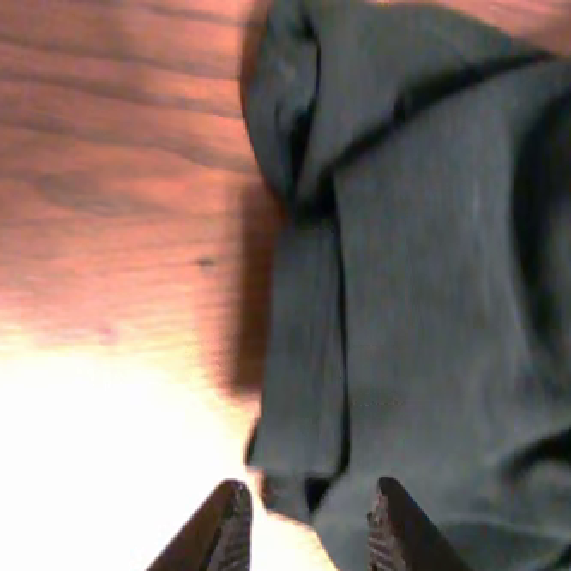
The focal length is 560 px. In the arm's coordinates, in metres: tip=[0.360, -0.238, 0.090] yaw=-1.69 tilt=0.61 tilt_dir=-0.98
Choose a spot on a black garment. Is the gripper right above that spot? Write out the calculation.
Black garment: pixel (556, 345)
Spot straight below the gripper: (153, 391)
Gap right in the picture ≈ 0.130 m
Gap up in the picture ≈ 0.015 m
Picture right, in the arm's axes = (cos(yaw), sin(yaw)) = (cos(-1.69), sin(-1.69)) = (-0.119, -0.993)
Picture up, in the arm's axes = (-sin(yaw), cos(yaw)) = (0.993, -0.119)
Move = gap right × picture right + gap up × picture up = 0.130 × (-0.119, -0.993) + 0.015 × (0.993, -0.119) = (-0.001, -0.131) m
Target = tip + move = (0.360, -0.238) + (-0.001, -0.131) = (0.359, -0.369) m
Distance to move = √((-0.001)² + (-0.131)²) = 0.131 m
Lined up (within 0.02 m)? 0.131 ≥ 0.02, so no
